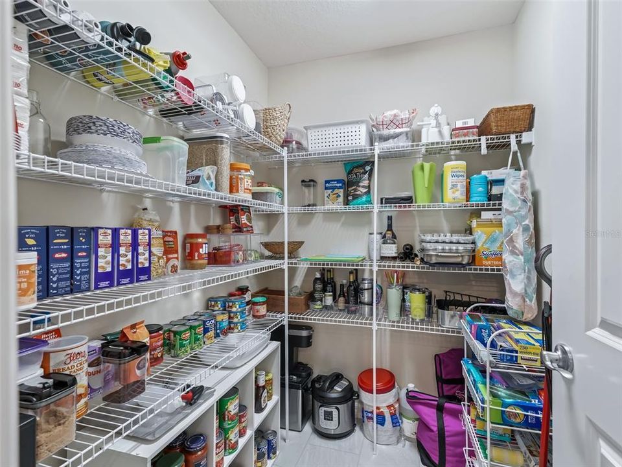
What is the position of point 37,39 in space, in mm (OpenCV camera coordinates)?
(-735, -520, 776)

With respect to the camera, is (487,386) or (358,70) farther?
(358,70)

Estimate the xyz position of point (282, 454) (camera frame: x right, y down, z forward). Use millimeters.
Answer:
(-176, 1346, 1760)

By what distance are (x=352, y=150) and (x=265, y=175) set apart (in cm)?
82

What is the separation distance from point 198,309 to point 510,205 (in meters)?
1.73

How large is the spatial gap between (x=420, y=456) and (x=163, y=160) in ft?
6.99

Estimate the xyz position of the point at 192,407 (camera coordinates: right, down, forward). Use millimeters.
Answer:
(-442, 651, 1079)

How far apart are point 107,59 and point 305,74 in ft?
5.59

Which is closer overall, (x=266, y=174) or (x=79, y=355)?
(x=79, y=355)

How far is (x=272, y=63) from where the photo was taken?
233 cm

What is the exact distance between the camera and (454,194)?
66.8 inches

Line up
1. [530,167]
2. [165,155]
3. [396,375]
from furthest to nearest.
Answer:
[396,375] > [530,167] > [165,155]

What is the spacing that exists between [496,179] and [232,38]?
1.89m

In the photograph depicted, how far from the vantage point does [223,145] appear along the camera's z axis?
1.43 m

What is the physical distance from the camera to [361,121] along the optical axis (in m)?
1.88

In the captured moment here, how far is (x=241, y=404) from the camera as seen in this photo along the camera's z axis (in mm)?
1498

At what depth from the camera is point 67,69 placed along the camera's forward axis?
94 centimetres

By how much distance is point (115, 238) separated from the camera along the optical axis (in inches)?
36.6

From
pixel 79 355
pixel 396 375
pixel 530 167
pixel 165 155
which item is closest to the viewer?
pixel 79 355

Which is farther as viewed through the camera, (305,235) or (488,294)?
(305,235)

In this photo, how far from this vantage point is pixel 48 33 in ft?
2.49

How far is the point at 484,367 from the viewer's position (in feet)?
4.95

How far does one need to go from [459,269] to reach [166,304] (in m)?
1.58
